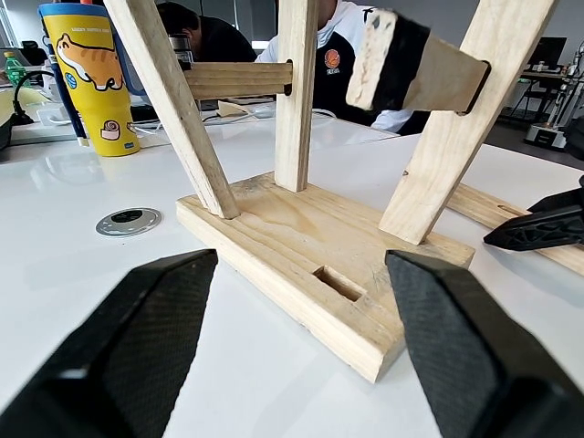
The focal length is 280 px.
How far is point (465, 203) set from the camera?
0.987 feet

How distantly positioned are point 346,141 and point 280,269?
44.9cm

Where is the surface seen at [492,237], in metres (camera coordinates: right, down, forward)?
(0.176, -0.002, 0.252)

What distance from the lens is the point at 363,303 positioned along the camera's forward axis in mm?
159

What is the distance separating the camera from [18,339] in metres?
0.165

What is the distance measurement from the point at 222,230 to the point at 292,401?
0.435ft

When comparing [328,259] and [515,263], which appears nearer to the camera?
[328,259]

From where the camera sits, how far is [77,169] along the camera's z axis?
16.42 inches

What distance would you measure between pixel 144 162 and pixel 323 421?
0.457 meters

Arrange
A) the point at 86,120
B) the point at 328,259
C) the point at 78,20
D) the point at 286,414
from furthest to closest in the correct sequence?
the point at 86,120 → the point at 78,20 → the point at 328,259 → the point at 286,414

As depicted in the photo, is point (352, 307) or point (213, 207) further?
point (213, 207)

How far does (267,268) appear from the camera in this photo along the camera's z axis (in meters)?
0.181

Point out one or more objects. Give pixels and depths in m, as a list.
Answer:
- seat board (301, 273): 0.178 m

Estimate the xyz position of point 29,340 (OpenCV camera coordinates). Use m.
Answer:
(-0.163, 0.061, 0.165)

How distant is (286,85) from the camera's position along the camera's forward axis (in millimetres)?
249

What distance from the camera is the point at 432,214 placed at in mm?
196

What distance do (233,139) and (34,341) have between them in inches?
19.29

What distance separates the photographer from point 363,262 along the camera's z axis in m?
0.191
